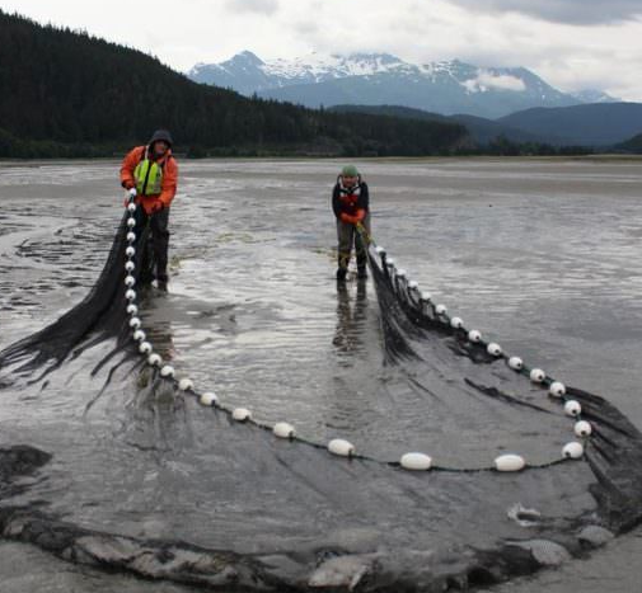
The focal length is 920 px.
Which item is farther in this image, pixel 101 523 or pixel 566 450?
pixel 566 450

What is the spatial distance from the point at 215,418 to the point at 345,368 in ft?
6.57

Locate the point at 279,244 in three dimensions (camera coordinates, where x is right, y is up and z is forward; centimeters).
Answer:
(-74, 91, 1618)

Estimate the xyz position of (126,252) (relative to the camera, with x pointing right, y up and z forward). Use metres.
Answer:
(-1.90, 0.43, 8.98)

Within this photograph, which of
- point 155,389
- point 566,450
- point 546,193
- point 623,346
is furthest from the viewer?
point 546,193

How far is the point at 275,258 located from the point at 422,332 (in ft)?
21.2

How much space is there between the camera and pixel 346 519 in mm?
4073

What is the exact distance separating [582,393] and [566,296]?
4.70m

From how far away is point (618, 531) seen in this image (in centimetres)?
411

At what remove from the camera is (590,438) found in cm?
525

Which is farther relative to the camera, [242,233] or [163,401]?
[242,233]

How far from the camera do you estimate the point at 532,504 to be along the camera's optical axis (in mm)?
4314

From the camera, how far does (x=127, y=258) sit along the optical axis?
8963 millimetres

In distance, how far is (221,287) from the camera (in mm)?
11267

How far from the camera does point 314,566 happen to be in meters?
3.64

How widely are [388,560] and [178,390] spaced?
2577mm

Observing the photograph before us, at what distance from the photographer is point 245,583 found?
3572 millimetres

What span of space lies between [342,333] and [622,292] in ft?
13.4

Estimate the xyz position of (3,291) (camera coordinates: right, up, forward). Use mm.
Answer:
(-3745, 60, 10793)

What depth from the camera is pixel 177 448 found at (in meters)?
5.01

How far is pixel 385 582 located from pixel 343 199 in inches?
326

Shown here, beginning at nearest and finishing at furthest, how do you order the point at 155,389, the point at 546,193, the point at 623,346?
1. the point at 155,389
2. the point at 623,346
3. the point at 546,193

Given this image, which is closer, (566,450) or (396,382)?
(566,450)
